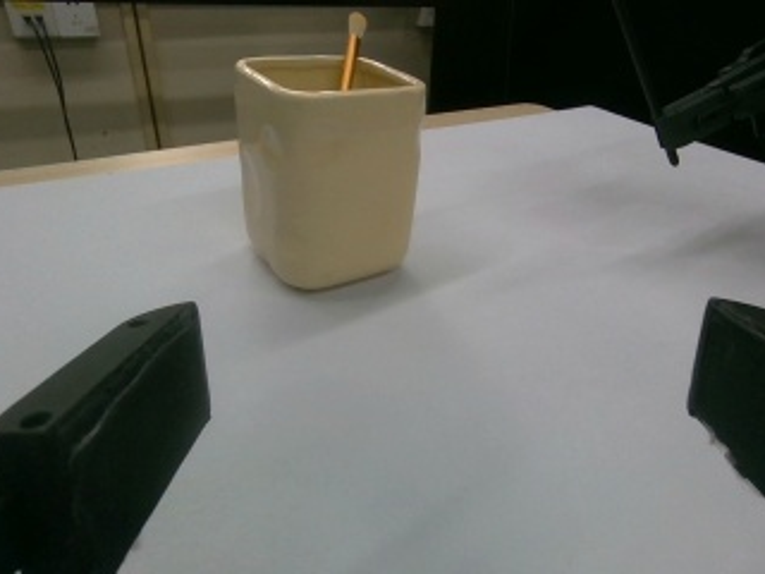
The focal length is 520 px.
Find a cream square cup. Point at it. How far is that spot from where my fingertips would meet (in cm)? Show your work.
Where the fingertips would meet: pixel (441, 321), depth ~ 11.4 cm
Cream square cup: pixel (328, 139), depth ~ 24.1 cm
Ahead = object depth - fingertip depth = 24.1 - 11.4 = 12.7 cm
Right of the fingertips ~ -4.2 cm
Down from the fingertips ~ -7.6 cm
Straight-line distance = sqrt(ahead**2 + right**2 + down**2) = sqrt(12.7**2 + (-4.2)**2 + (-7.6)**2) = 15.4 cm
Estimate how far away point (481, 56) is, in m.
1.458
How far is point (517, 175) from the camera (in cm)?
47.0
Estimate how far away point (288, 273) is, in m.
0.282
